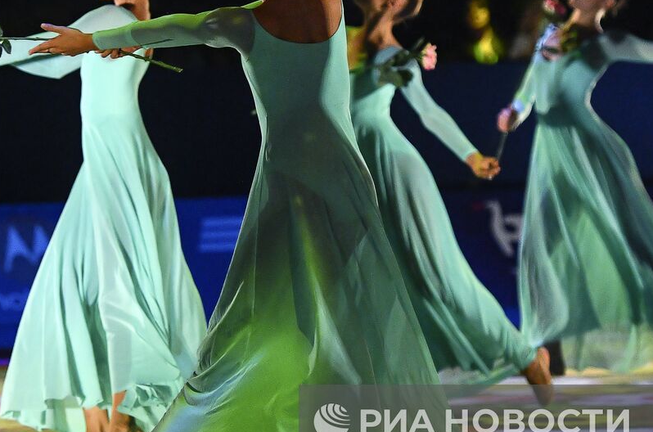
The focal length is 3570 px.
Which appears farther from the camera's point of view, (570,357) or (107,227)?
(570,357)

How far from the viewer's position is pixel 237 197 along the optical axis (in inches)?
867

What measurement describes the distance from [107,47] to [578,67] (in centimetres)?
770

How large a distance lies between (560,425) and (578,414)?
1.96 feet

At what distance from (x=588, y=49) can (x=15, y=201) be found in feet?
19.8

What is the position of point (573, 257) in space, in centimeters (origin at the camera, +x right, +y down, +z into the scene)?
(120, 20, 1743)

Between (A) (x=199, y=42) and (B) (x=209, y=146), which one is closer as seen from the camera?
(A) (x=199, y=42)

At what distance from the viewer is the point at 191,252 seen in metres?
21.9

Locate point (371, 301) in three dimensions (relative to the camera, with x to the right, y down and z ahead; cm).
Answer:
(13, 25, 1028)

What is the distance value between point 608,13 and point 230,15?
8.64m

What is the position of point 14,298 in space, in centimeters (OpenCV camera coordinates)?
(-185, 49, 2116)

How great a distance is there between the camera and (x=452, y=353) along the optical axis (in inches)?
607

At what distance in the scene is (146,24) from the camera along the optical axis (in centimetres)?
1002

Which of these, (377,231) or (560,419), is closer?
(377,231)

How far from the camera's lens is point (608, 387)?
1735cm

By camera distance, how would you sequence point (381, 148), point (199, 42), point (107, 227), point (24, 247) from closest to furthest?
point (199, 42)
point (107, 227)
point (381, 148)
point (24, 247)

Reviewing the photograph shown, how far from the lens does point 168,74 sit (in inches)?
891

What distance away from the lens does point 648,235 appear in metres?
17.5

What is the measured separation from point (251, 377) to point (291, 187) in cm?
56

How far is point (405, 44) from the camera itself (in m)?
24.1

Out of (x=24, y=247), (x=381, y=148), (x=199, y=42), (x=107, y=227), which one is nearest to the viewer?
(x=199, y=42)

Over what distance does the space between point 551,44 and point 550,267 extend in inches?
44.0

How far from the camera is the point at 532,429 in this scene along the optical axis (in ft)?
48.0
